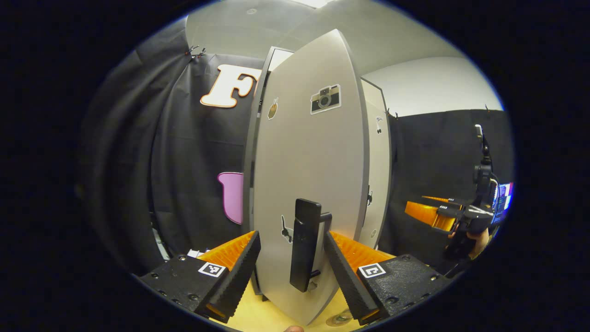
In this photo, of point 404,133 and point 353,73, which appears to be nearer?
point 353,73

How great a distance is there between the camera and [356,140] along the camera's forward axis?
13.1cm

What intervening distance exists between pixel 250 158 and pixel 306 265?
27.2 cm

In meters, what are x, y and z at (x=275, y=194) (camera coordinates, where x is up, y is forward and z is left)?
(-0.052, 0.244, 0.032)

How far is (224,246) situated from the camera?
3.73 inches

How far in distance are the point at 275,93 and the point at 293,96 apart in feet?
0.27

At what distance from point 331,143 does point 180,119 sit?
658 mm

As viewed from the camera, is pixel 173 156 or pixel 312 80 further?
pixel 173 156

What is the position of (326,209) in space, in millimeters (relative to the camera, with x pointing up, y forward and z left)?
(-52, 153, -35)

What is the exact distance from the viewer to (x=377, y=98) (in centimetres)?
47.7

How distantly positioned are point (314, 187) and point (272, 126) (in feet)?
0.57

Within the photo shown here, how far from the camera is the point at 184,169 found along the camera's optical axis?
0.50 m

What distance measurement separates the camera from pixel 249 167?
32.6 cm

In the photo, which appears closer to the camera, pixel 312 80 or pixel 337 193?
pixel 337 193

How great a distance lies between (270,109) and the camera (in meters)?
0.29

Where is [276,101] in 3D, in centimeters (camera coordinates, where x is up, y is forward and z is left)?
(15.7, 27.5, 3.7)

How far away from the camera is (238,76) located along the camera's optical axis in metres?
0.56

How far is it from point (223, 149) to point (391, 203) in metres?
1.29

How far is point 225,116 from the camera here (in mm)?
568

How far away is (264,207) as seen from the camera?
0.906ft

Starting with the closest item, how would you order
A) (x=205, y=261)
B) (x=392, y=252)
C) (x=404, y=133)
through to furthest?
(x=205, y=261) < (x=392, y=252) < (x=404, y=133)

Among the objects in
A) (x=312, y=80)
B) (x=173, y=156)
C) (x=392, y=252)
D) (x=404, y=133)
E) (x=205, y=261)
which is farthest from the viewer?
(x=404, y=133)

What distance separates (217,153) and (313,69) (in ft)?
1.76
